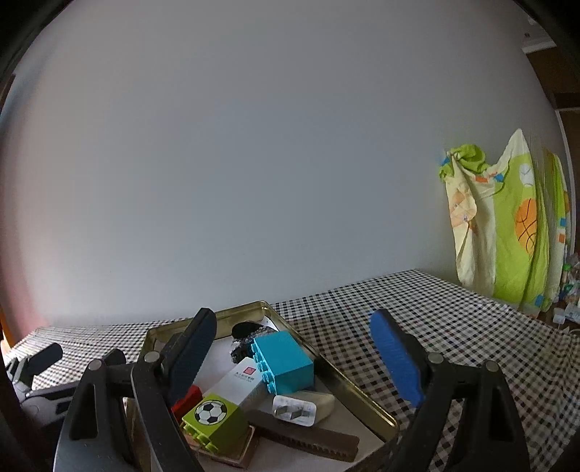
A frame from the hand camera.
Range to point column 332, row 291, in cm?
44.9 cm

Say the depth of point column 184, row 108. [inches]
13.2 in

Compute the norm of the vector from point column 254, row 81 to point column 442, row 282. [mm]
558 mm

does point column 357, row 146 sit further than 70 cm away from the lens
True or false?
False

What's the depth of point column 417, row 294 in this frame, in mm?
364 mm

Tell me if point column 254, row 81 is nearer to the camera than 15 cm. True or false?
False

